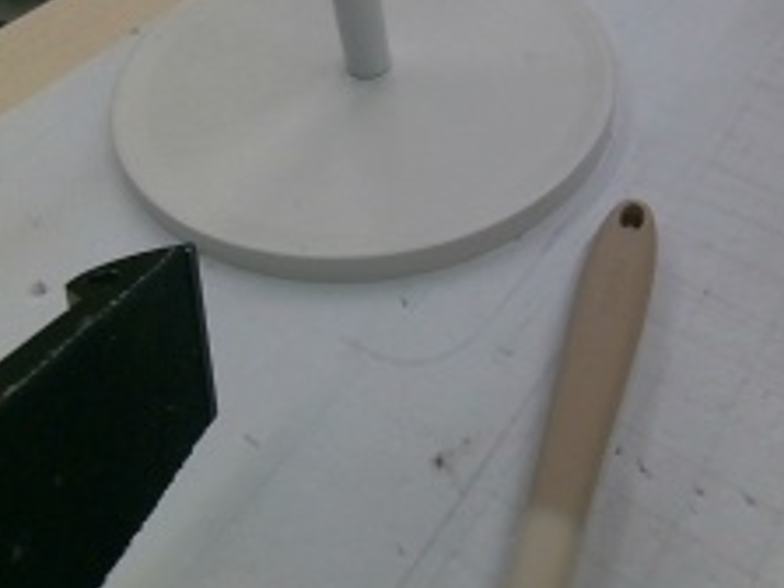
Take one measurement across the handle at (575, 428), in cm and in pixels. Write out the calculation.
Actual size ≈ 1.8 cm
Edge pixels: (547, 422), (608, 437)
Apparent size = √((608 - 547)² + (437 - 422)²) = 63 px
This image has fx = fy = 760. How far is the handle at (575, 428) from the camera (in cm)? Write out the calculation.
Distance from the camera = focal length · actual size / apparent size = 760 · 1.8 / 63 = 21.7 cm
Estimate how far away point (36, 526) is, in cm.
6.0
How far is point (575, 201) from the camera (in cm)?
28.9
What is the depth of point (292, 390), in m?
0.238
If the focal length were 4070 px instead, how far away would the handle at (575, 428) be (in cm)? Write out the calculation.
Distance from the camera = focal length · actual size / apparent size = 4070 · 1.8 / 63 = 116.3 cm
